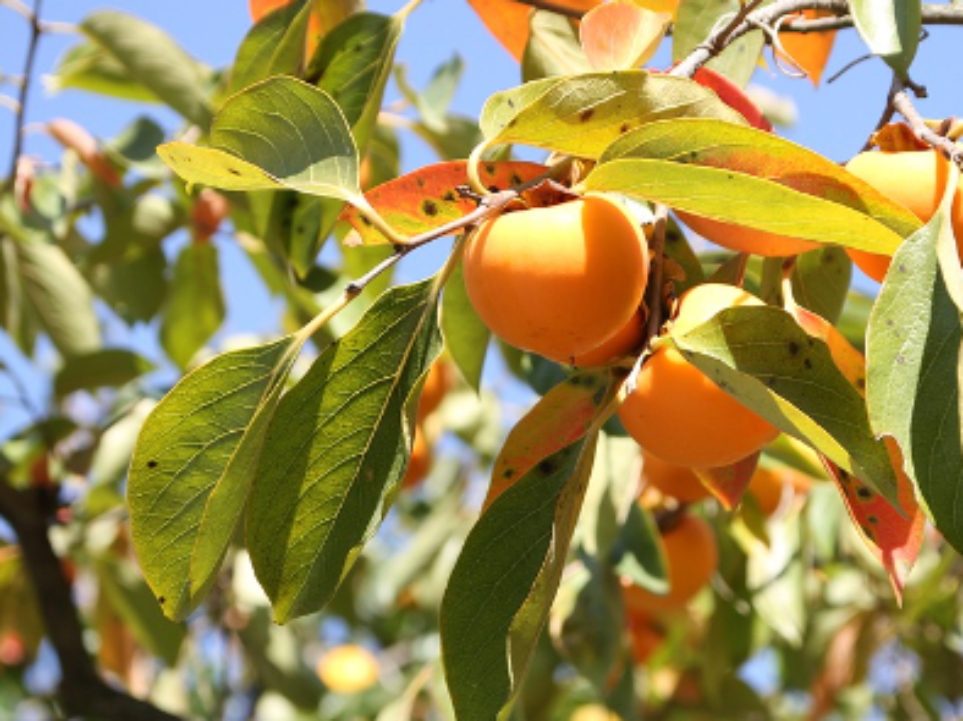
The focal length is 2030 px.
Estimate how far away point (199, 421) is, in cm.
73.8
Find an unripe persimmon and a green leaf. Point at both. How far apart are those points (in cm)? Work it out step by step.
Unripe persimmon: pixel (558, 274), depth ≈ 69.2 cm
Green leaf: pixel (934, 397), depth ≈ 67.5 cm
Offset in the image plane ≈ 13.2 cm
Depth offset = 69.2 - 67.5 = 1.7 cm
Straight-line distance = sqrt(offset in the image plane^2 + depth offset^2) = sqrt(13.2^2 + 1.7^2) = 13.3 cm
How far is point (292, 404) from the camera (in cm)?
74.6
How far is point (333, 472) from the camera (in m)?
0.745
